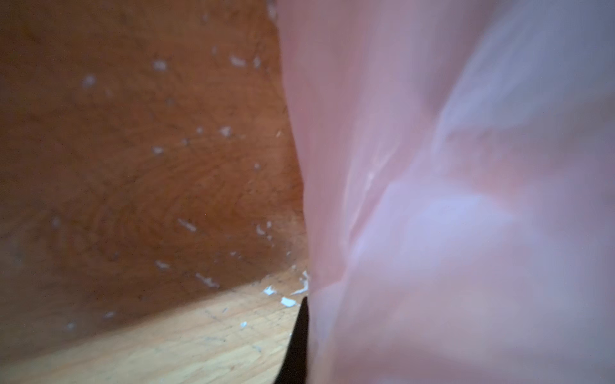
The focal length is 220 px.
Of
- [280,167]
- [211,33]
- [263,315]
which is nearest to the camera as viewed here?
[211,33]

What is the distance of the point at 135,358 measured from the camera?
88mm

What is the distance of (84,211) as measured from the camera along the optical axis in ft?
0.21

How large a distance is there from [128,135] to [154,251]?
3.9cm

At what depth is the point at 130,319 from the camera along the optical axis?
81 millimetres

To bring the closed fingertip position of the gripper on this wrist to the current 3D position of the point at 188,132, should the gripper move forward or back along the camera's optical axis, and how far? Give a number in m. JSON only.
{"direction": "back", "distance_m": 0.026}

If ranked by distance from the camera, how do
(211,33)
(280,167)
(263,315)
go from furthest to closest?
(263,315)
(280,167)
(211,33)

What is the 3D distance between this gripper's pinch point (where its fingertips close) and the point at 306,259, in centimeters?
2.4

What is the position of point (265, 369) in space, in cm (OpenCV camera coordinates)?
(-2.9, 10.6, 13.1)

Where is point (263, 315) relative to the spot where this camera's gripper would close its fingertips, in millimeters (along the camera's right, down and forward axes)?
(-25, 14, 20)

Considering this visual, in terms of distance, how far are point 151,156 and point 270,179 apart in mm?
40

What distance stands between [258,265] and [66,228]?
2.53 inches

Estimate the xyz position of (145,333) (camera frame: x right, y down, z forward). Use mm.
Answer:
(-67, 56, 86)

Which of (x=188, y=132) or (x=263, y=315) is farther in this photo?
(x=263, y=315)

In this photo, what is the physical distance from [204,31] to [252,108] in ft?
0.08

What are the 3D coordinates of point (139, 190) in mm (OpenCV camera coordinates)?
(-55, 2, 68)

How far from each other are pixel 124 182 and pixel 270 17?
66 millimetres

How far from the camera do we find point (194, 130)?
0.07 meters

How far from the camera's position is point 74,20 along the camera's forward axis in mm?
50

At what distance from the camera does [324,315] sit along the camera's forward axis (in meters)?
0.08

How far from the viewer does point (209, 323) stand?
0.10 meters

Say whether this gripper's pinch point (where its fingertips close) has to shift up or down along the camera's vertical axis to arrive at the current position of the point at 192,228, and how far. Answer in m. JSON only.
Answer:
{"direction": "up", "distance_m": 0.036}

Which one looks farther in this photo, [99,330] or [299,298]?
[299,298]

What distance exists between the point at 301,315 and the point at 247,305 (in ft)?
0.13

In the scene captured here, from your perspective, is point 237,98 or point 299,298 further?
point 299,298

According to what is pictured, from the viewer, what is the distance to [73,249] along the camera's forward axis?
65 millimetres

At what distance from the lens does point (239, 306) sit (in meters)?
0.10
